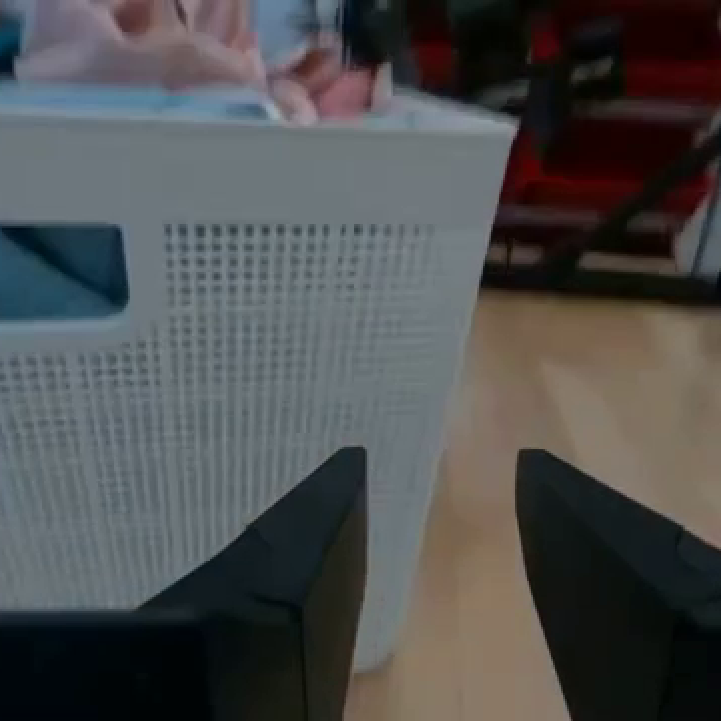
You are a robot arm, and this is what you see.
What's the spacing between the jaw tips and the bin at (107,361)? The gap is 0.111 m.
